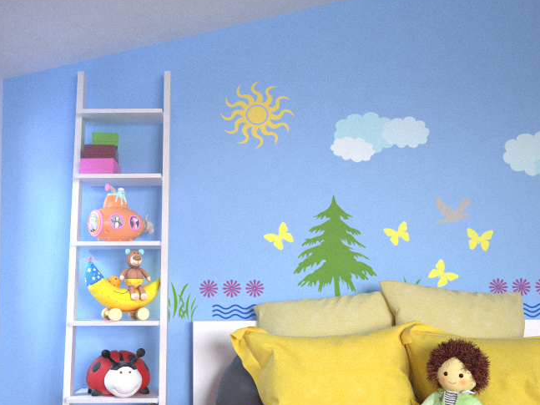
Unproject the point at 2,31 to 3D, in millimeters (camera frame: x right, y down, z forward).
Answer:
(-975, -625, 2669)

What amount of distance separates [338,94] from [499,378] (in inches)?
54.7

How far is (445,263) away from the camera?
3159 mm

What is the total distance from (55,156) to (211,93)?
28.4 inches

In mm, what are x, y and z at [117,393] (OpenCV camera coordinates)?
(-561, 702, 2665)

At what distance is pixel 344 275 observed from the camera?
10.3ft

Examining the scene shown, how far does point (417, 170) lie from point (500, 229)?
16.7 inches

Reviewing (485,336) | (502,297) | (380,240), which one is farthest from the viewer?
(380,240)

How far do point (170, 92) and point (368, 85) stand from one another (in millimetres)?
850

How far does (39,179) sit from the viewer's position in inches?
122

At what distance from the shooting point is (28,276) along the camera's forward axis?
305 cm

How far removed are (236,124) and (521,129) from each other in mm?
1218

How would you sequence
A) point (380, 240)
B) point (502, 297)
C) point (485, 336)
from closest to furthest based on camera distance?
point (485, 336), point (502, 297), point (380, 240)

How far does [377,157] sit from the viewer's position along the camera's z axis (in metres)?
3.20

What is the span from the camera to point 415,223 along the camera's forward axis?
317 centimetres

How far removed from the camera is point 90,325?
2.74 metres

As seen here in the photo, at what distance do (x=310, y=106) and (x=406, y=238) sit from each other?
2.29ft

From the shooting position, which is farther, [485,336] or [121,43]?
[121,43]

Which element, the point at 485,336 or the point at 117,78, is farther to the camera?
the point at 117,78

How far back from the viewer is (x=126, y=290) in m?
2.84

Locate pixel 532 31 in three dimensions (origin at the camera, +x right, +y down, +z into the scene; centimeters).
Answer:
(113, -74, 330)

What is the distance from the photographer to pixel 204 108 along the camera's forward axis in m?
3.18
